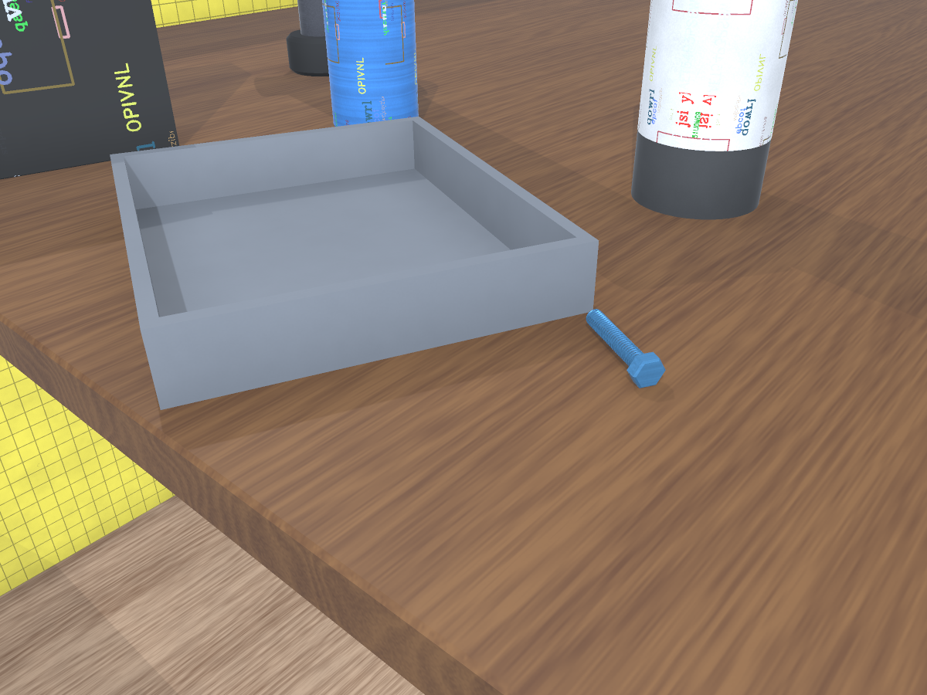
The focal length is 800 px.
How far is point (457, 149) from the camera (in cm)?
46.1
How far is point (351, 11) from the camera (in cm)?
55.3
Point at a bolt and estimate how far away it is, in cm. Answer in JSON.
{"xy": [636, 361], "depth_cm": 30.9}
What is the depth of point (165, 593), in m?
1.131
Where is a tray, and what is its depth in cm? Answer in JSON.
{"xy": [327, 235], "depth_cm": 43.7}
